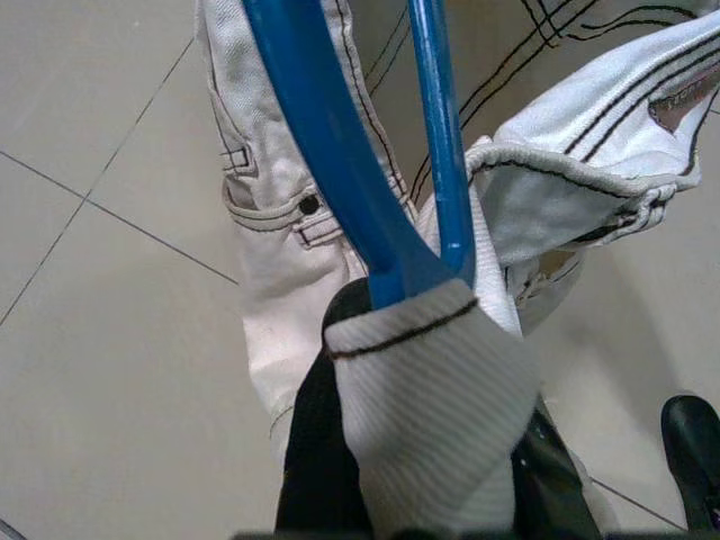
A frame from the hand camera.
- Along the viewing direction, how far away is point (451,147)?
Options: 29.9 centimeters | 7.8 centimeters | 15.2 centimeters
- 7.8 centimeters
- nearer the camera? point (590,347) or point (474,221)
Options: point (590,347) | point (474,221)
- point (474,221)
- Please report the distance between the lens and point (635,271).
Options: 63.9 centimeters | 43.8 centimeters | 30.0 centimeters
- 63.9 centimeters
- How big is the depth gap between point (681,437) and point (453,426)?
Options: 35.1 centimeters | 50.7 centimeters
- 50.7 centimeters
- So how far away from us is point (170,403) in this picture?
Options: 71.8 centimeters | 397.3 centimeters | 126.9 centimeters | 224.6 centimeters
- 71.8 centimeters
- Find the real distance, not the image one, between point (590,347) and point (170,403).
Options: 137.3 centimeters | 300.3 centimeters | 62.8 centimeters
- 62.8 centimeters
- How far off is point (474,221) from point (681,437)?
Options: 32.3 centimeters | 133.7 centimeters | 65.7 centimeters | 272.1 centimeters
- 65.7 centimeters
